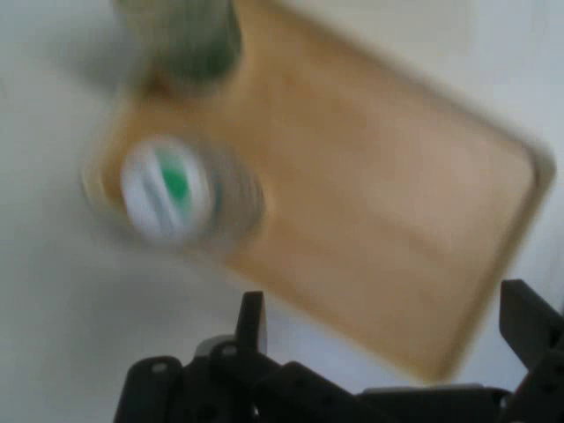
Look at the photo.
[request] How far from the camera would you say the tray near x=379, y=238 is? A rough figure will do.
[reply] Approximately 0.40 meters.
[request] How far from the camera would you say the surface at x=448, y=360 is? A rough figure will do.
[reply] Approximately 0.40 meters.
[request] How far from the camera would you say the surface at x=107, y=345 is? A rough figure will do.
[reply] Approximately 0.40 meters.
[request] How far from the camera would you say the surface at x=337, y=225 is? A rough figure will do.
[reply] Approximately 0.40 meters.
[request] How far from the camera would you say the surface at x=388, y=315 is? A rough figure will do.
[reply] Approximately 0.40 meters.
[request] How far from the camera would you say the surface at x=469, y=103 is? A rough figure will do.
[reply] Approximately 0.40 meters.
